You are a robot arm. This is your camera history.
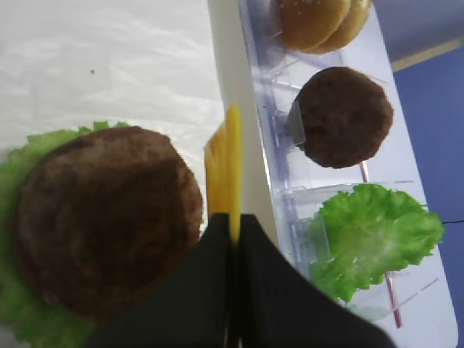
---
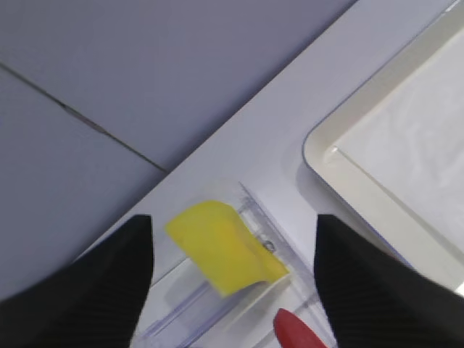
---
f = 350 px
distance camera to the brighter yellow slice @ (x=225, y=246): 10 in
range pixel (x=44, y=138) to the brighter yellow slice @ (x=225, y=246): 8 in
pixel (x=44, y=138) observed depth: 13 in
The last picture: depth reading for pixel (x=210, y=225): 11 in
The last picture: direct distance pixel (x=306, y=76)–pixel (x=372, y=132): 4 in
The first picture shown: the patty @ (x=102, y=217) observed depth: 6 in
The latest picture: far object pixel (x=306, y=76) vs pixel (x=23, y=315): Pixel (x=306, y=76)
